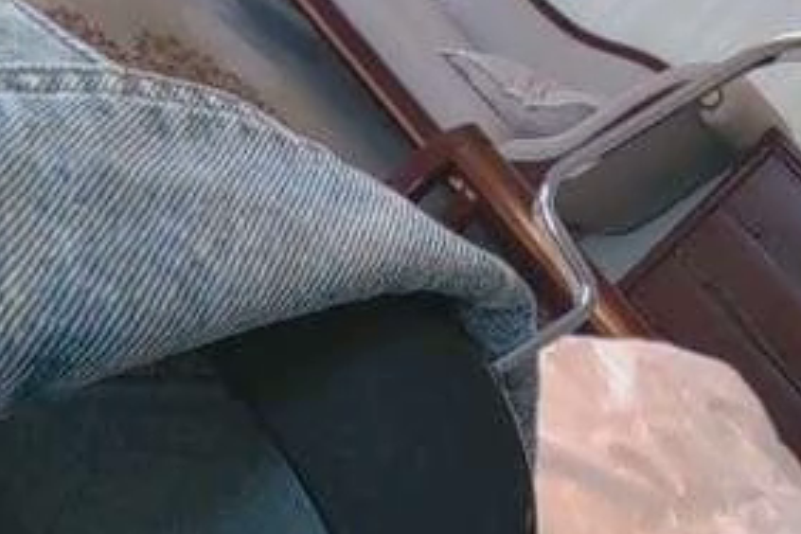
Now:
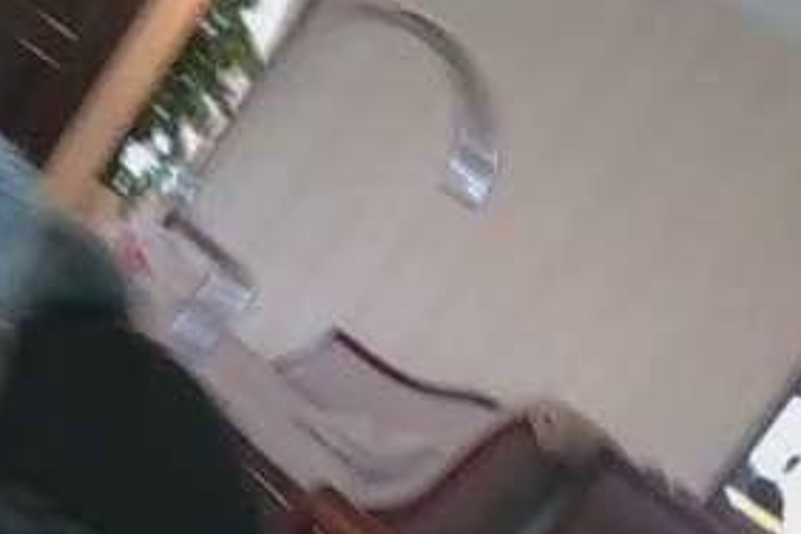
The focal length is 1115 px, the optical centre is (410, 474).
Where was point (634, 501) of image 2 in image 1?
[792, 192]
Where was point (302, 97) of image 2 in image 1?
out of view
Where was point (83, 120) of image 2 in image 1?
out of view
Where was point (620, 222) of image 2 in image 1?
out of view
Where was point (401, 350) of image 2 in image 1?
out of view
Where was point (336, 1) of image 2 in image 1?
out of view
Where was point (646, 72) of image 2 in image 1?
out of view
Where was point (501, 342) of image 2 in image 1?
out of view
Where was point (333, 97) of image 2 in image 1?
out of view
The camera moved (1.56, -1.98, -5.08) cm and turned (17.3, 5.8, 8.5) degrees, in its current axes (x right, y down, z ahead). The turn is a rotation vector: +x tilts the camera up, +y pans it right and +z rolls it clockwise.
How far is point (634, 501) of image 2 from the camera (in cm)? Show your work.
Match in image 1: (792, 192)
Lens distortion: small
Without the rotation = (792, 192) rotated by (-17.3, -5.8, -8.5) degrees = (640, 495)
Parallax in x = 640 - 634 = 6 px, too small to triangulate
Depth by eye ≈ 299.6 cm
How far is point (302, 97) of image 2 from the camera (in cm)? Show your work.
Match in image 1: out of view, so can't triangulate
Depth by eye ≈ 414.0 cm
